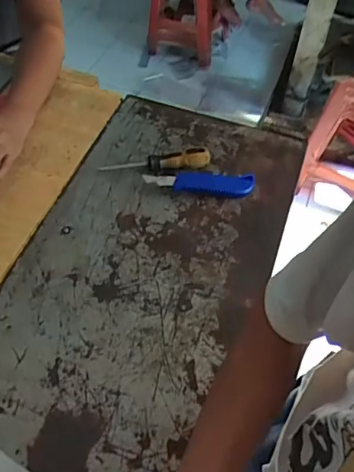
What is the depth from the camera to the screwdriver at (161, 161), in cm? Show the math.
Edge pixels: (100, 167), (210, 160)
Physical size across the line of sight ≈ 18.1 cm
Size in the image = sqrt((210 - 100)^2 + (167 - 160)^2) = 110 px
Focal length ≈ 500 px
Depth = focal length * physical size / size in the image = 500 * 18.1 / 110 = 82.3 cm
